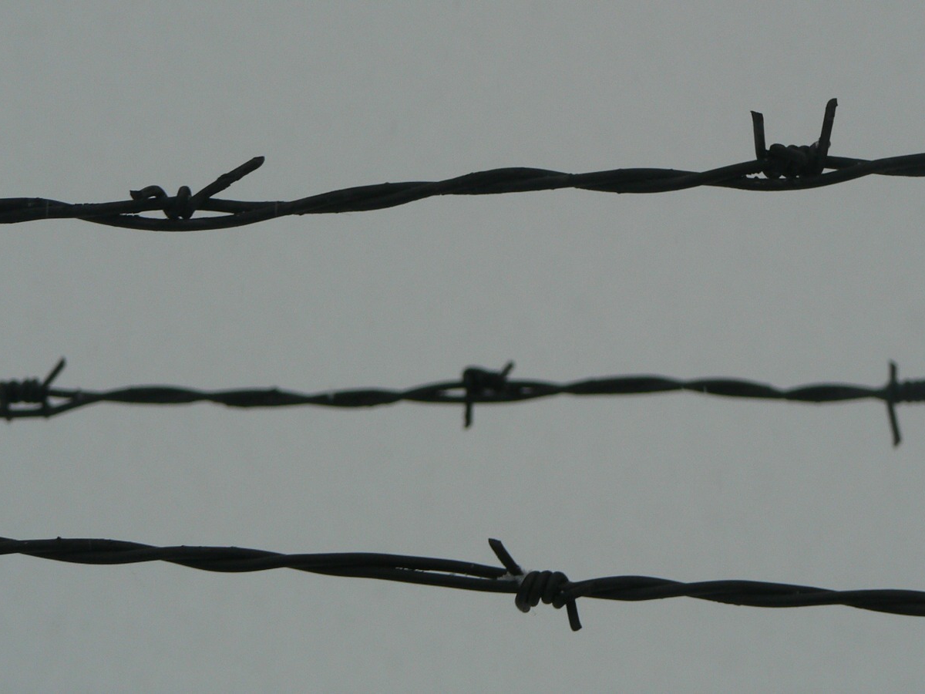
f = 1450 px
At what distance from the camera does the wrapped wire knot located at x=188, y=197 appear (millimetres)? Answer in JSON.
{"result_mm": 299}
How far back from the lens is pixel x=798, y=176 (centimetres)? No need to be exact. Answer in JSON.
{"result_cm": 28}
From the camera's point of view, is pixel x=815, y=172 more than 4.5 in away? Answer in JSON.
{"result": true}
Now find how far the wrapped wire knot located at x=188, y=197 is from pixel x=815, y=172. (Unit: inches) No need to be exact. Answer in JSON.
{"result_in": 5}
